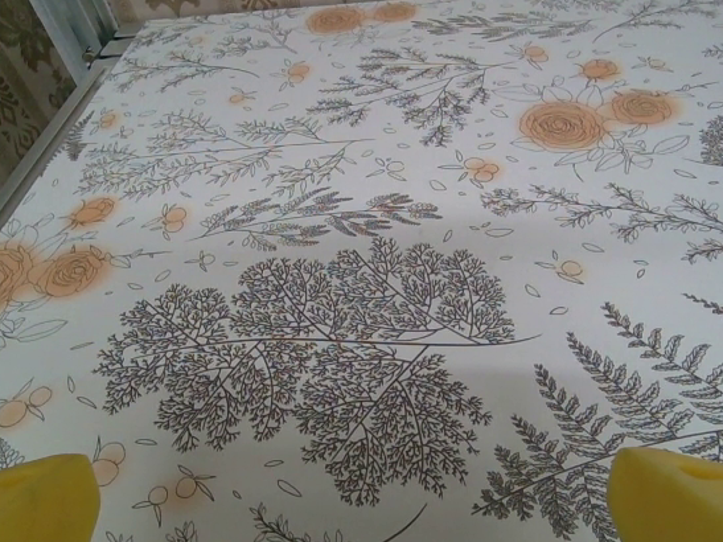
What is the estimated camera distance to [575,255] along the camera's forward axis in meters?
0.205

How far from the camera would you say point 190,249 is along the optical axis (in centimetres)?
22.7

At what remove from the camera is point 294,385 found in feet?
0.587

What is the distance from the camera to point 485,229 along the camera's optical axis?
8.60 inches

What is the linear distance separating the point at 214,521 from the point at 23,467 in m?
0.083

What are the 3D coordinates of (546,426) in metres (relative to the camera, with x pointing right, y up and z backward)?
(0.058, -0.049, -0.162)

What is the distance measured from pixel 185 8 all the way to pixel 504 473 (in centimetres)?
43.3

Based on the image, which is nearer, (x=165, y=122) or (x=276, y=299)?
(x=276, y=299)

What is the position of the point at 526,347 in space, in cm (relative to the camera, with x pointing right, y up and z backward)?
(5.8, -2.7, -18.1)

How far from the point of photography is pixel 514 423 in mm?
164

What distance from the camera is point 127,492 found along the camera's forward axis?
0.159 metres

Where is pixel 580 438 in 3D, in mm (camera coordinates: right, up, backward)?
(68, -52, -159)

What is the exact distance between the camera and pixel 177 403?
0.585 ft

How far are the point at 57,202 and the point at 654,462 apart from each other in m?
0.276

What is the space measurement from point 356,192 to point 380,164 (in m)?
0.022

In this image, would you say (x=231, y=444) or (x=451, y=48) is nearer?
(x=231, y=444)

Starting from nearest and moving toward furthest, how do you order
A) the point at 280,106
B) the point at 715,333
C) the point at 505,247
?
the point at 715,333, the point at 505,247, the point at 280,106

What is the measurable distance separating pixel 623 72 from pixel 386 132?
5.28 inches

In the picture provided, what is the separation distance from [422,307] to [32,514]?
0.144 m

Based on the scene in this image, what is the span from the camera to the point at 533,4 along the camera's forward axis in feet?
1.128

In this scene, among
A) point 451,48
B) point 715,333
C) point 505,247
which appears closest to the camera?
point 715,333

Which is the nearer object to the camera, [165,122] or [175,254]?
[175,254]

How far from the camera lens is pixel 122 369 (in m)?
0.189
